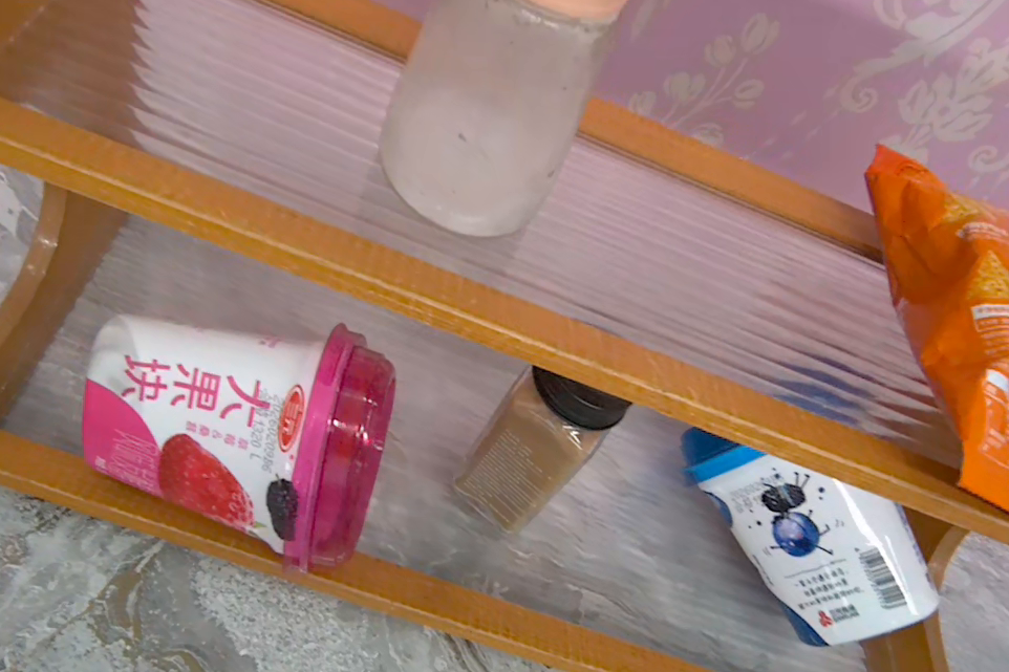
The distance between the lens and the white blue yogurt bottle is thirty-three centimetres.
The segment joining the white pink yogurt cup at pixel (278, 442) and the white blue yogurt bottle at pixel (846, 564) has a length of twenty-seven centimetres.
